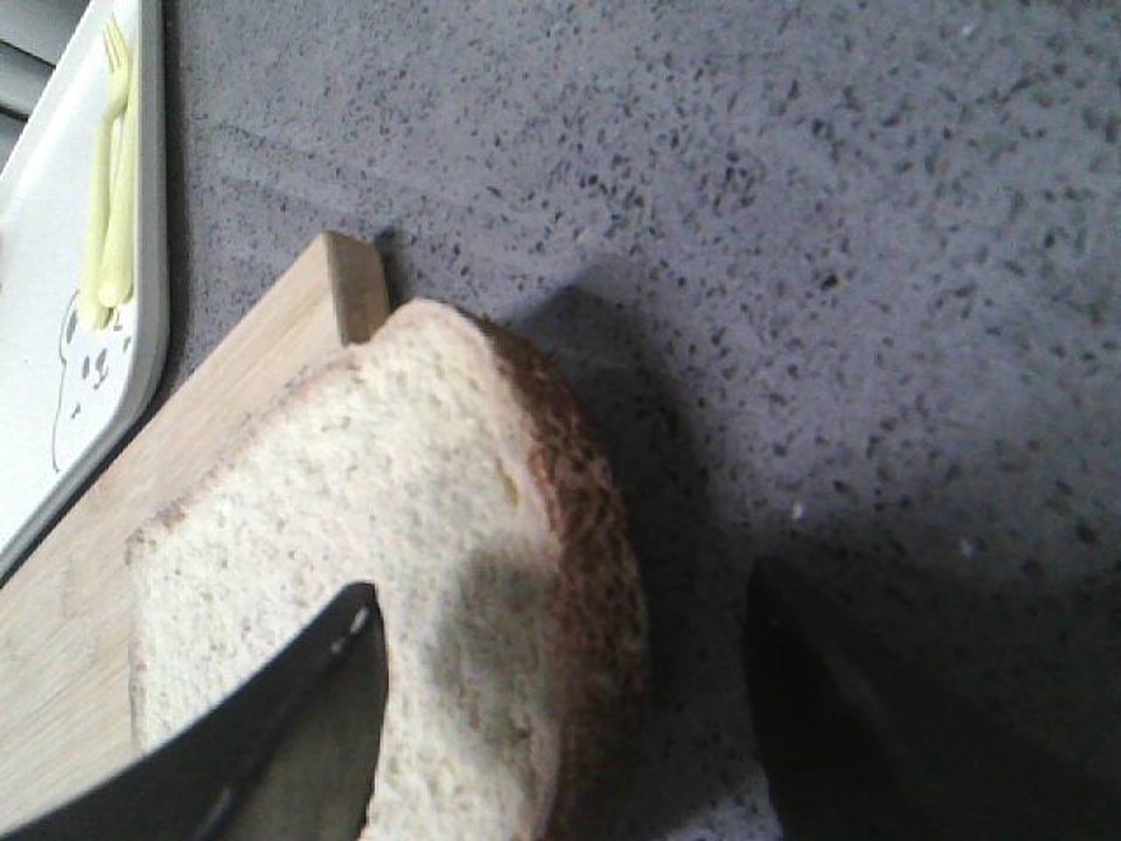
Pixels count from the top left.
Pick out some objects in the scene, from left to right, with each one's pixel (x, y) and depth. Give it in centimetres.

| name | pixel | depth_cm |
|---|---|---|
| wooden cutting board | [67, 614] | 29.5 |
| white tray | [67, 395] | 39.2 |
| yellow plastic fork | [91, 314] | 36.9 |
| bread slice | [440, 461] | 14.3 |

